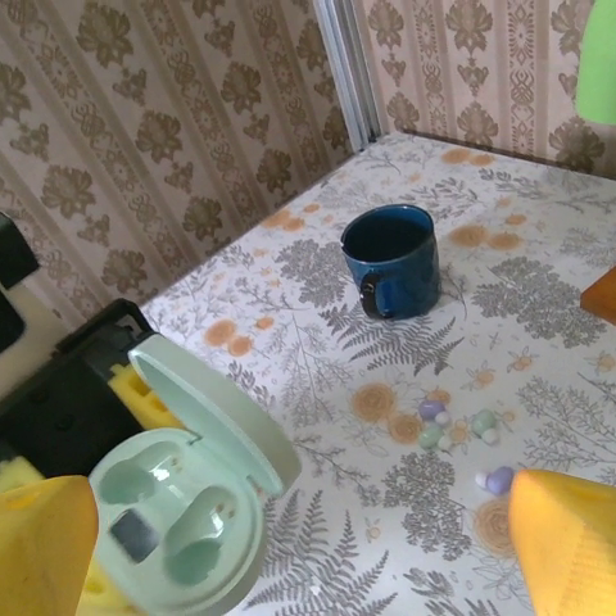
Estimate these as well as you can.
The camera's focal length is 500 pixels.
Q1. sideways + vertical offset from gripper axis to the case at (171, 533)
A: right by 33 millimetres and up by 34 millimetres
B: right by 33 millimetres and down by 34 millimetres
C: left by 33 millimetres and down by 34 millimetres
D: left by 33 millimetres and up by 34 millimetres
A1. C

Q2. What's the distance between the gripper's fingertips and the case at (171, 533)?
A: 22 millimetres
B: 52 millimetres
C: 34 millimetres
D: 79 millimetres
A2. B

